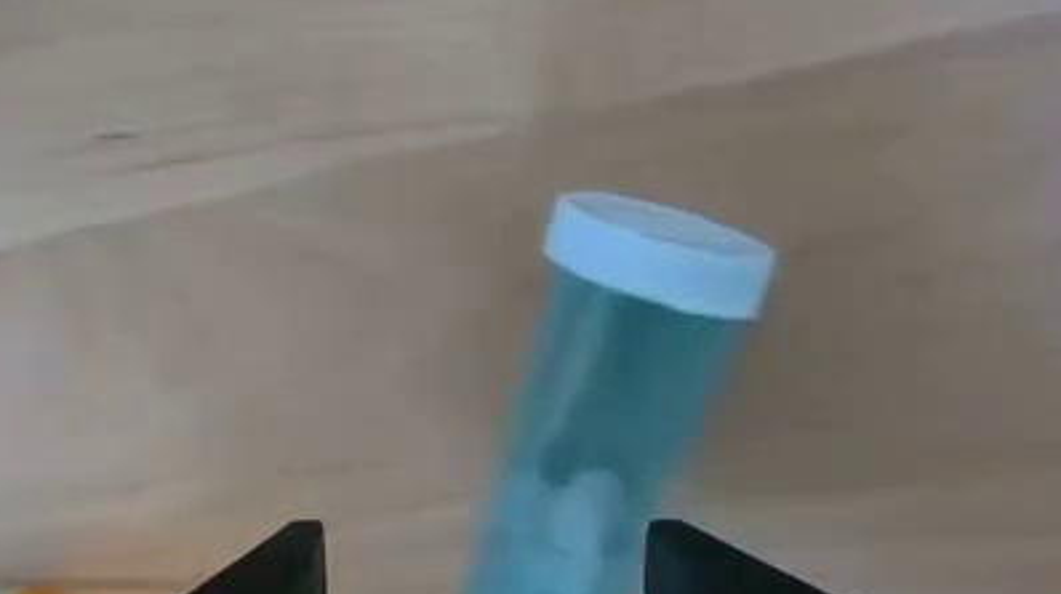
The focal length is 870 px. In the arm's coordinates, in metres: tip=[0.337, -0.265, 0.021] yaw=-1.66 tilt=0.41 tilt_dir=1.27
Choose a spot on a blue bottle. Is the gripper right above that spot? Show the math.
Blue bottle: at (662, 275)
Spot straight below the gripper: (512, 536)
Error right in the image ≈ 0.018 m
Error up in the image ≈ 0.037 m
Image right, in the arm's axes = (cos(yaw), sin(yaw)) = (cos(-1.66), sin(-1.66)) = (-0.089, -0.996)
Image up, in the arm's axes = (-sin(yaw), cos(yaw)) = (0.996, -0.089)
Move = error right × image right + error up × image up = 0.018 × (-0.089, -0.996) + 0.037 × (0.996, -0.089) = (0.035, -0.021) m
New position = tip + move = (0.337, -0.265) + (0.035, -0.021) = (0.372, -0.286) m
Length of the move = √(0.035² + (-0.021)²) = 0.041 m
Lined up (within 0.02 m)? 0.041 ≥ 0.02, so no
